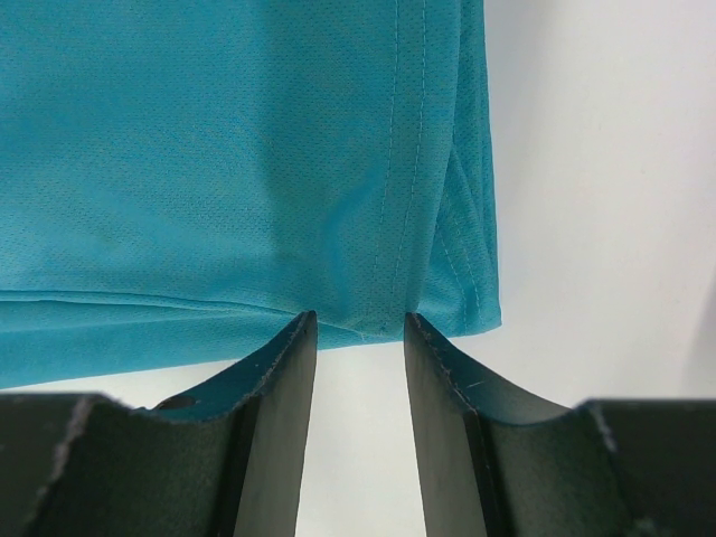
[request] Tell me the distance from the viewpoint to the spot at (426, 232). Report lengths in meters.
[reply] Roughly 0.150 meters from the viewpoint.
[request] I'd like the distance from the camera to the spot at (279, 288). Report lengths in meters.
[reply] The camera is 0.164 meters from the spot at (279, 288).
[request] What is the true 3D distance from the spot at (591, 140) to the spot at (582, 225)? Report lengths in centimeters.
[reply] ~3.3 centimeters
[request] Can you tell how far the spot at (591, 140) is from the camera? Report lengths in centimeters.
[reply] That's 16.1 centimeters.
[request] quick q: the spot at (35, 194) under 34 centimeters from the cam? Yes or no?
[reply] Yes
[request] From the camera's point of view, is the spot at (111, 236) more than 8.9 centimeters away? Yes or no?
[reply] Yes
